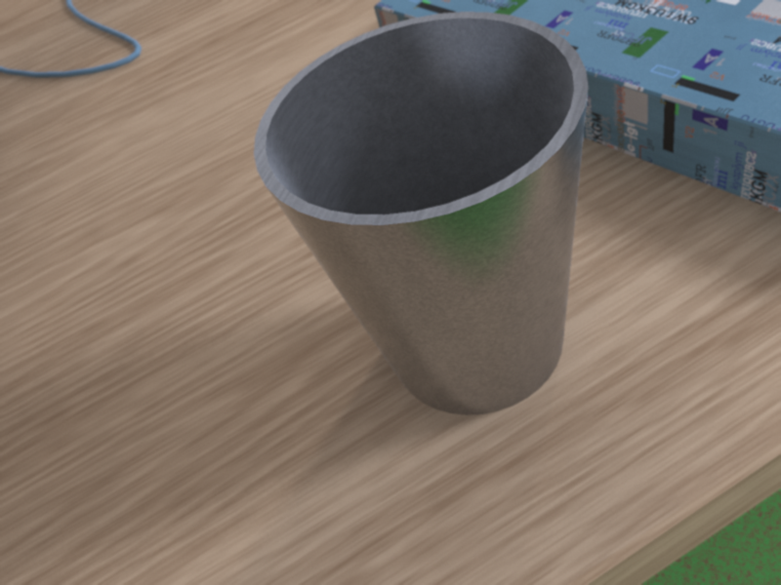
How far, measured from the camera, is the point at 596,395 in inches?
8.73

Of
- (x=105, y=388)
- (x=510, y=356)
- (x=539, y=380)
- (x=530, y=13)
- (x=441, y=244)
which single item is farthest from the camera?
(x=530, y=13)

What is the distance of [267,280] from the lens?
0.29 meters

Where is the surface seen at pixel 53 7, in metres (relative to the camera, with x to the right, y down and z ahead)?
(-0.233, -0.198, 0.519)

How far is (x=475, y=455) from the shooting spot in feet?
0.72

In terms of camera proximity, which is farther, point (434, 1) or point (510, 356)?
point (434, 1)

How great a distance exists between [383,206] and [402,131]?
2.4cm

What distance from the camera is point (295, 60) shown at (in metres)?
0.39

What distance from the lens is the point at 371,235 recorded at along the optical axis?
0.513 ft

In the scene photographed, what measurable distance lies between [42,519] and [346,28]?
28.0cm

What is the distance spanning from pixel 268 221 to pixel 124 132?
12.7 centimetres

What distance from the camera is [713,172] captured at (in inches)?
10.17

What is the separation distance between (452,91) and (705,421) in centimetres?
11.6

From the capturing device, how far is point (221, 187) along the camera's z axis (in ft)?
1.10

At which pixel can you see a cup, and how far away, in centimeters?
(427, 146), 22.5 centimeters

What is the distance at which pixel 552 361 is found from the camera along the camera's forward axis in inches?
8.80

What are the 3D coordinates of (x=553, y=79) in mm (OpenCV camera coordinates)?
(40, -53, 185)

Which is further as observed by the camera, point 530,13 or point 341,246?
point 530,13
